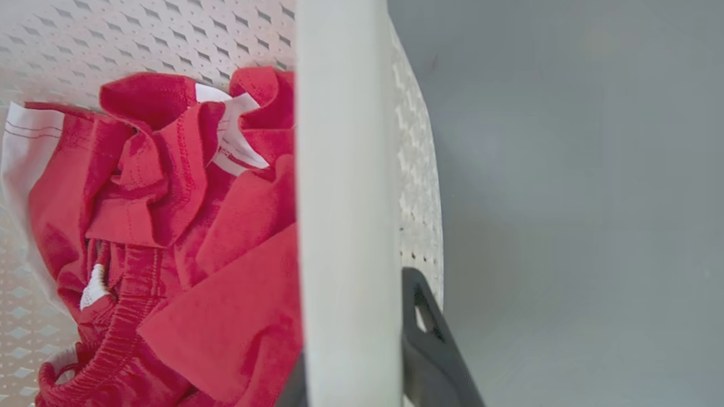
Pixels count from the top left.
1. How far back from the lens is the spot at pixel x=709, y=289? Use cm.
15.7cm
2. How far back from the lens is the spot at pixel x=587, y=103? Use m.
0.183m
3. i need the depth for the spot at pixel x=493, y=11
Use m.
0.205m
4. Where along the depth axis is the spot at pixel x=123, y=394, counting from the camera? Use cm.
21.7cm
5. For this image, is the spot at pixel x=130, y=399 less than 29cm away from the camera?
Yes
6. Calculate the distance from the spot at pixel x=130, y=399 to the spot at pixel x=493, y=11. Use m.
0.279m
